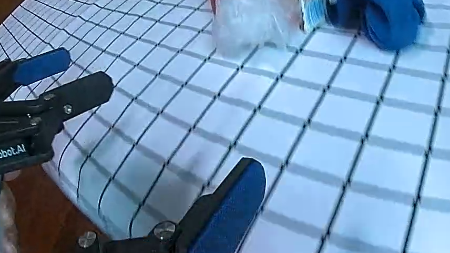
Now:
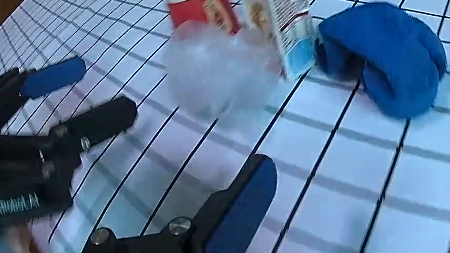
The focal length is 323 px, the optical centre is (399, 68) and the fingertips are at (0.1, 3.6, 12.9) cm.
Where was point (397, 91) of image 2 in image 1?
[390, 22]
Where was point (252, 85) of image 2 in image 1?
[281, 26]
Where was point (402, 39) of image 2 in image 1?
out of view
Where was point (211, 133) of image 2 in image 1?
[244, 67]
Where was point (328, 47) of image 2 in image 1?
out of view
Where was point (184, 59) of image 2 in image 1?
[229, 7]
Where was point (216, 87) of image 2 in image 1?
[258, 21]
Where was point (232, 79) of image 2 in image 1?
[269, 16]
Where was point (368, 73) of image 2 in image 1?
[370, 11]
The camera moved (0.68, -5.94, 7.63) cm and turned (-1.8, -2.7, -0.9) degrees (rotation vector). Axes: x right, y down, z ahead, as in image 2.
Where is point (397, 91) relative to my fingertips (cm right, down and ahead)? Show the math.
Same point in image 1: (390, 22)
Lens distortion: small
Corrected for the turn = (390, 22) rotated by (1.8, 2.7, 0.9) degrees = (406, 12)
Parallax in y = 12 - 91 = -79 px
Pixels from centre = 12 - 68 = -56 px
Depth = (focal length * move down - pixels from centre * move ahead) / parallax = (323 * (-5.94) - (-56) * 7.63) / (-79) = (-1918.62 - (-427.28)) / (-79) = -1491.34 / (-79) = 18.9 cm
Right of the camera = (x - centre x) * depth / focal length = (397 - 399) * 18.9 / 323 = -0.1 cm
Down from the camera = (y - centre y) * depth / focal length = (91 - 68) * 18.9 / 323 = 1.3 cm
From the fingertips = (right, down, depth) - fingertips = (-0.1, 1.3, 18.9) - (0.1, 3.6, 12.9) = (-0.2, -2.3, 6.0) cm
Between the fingers? no
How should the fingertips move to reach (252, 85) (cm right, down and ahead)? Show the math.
Same point in image 1: (281, 26)
Lens distortion: too large to triangulate
Depth ≈ 21.3 cm
Right of the camera ≈ -10.5 cm
Down from the camera ≈ 1.2 cm
From the fingertips = (right, down, depth) - fingertips = (-10.5, 1.2, 21.3) - (0.1, 3.6, 12.9) = (-10.6, -2.4, 8.4) cm
Between the fingers? no
